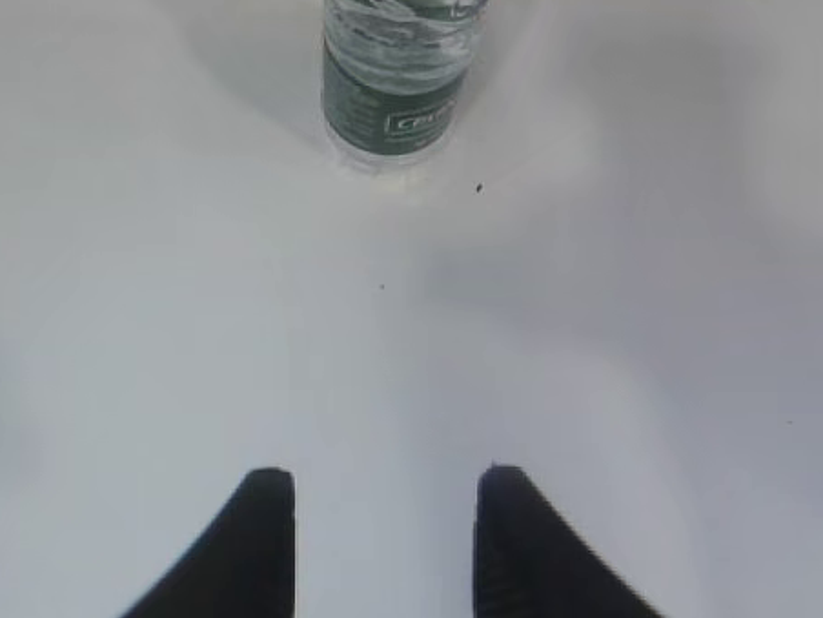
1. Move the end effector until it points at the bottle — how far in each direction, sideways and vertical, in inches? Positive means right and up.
[+0.4, +1.8]
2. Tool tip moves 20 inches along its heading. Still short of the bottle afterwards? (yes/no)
no
